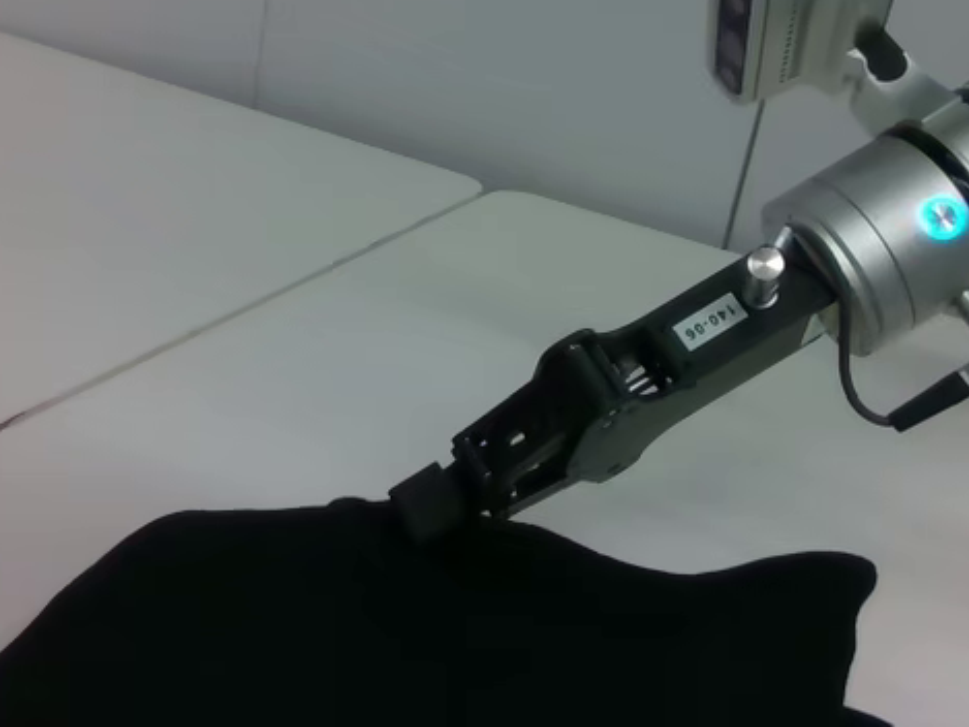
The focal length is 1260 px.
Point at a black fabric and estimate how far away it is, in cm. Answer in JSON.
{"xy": [246, 614], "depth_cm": 37.8}
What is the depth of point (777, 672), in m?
0.38
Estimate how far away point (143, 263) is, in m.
0.66
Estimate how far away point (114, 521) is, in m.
0.44
